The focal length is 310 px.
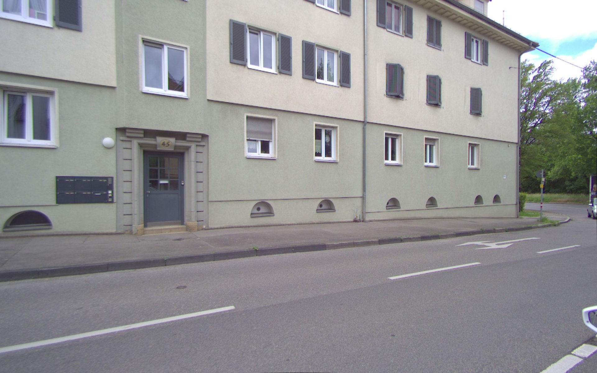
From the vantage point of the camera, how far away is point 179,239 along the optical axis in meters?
8.27

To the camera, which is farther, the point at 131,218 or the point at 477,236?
the point at 477,236

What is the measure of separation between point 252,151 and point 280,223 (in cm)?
273

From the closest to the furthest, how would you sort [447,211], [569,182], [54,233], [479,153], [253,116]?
[54,233], [253,116], [447,211], [479,153], [569,182]

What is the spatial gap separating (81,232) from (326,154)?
8.62m

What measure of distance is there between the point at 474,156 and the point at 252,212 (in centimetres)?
1429

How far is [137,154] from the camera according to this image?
29.6ft

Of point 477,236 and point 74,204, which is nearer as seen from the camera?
point 74,204

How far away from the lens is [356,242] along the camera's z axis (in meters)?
8.93

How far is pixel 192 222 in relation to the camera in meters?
9.68

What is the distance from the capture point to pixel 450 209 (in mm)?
16958

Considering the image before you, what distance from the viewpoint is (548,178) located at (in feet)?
203

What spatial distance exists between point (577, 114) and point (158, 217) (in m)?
54.8

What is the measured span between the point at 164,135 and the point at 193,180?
1542 mm

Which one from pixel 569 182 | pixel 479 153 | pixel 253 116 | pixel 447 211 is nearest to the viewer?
pixel 253 116

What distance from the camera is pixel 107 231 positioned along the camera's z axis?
862 centimetres

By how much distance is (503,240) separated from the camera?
10012 mm

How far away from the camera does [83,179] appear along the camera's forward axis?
8.23 m

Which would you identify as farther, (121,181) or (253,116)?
(253,116)

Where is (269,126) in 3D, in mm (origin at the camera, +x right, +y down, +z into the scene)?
(-1160, -2214, 11306)

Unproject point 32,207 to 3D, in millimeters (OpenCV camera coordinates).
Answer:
(-6808, 466, 7761)

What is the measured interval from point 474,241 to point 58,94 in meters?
12.6

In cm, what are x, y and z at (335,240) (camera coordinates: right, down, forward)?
(99, 139, 863)
